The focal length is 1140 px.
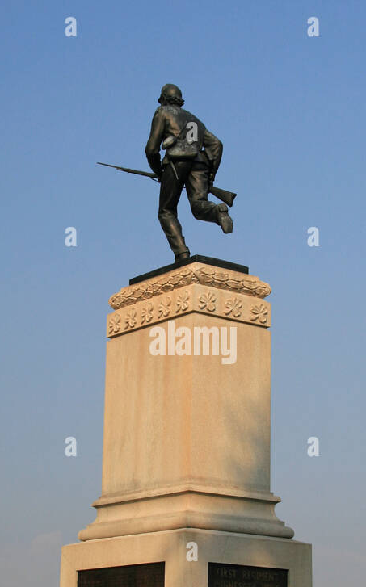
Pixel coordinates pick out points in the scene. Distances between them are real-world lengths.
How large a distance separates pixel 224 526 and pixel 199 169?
560cm

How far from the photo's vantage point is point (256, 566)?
14.2 metres

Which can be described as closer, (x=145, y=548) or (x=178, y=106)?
(x=145, y=548)

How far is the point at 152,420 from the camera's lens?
15200 millimetres

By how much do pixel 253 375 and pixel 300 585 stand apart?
288 cm

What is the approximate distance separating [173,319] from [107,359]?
1587 mm

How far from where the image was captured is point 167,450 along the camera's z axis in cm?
1482

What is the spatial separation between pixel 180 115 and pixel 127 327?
3.32m

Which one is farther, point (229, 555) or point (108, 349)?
point (108, 349)

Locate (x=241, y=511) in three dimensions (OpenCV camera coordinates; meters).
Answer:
(0.77, 2.83, 14.60)

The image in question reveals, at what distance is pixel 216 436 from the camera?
1479 cm

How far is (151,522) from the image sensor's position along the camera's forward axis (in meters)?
14.3

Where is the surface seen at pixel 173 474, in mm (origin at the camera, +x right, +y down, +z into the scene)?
(-127, 2346, 14623)

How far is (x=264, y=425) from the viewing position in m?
15.4

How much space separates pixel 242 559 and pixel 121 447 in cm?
262

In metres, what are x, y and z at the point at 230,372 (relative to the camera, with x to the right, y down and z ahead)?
(0.64, 1.06, 15.21)

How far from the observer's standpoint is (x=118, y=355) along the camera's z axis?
16.2 metres

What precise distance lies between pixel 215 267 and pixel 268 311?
100 cm

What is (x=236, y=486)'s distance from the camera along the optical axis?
14.8m

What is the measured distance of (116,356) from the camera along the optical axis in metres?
16.3
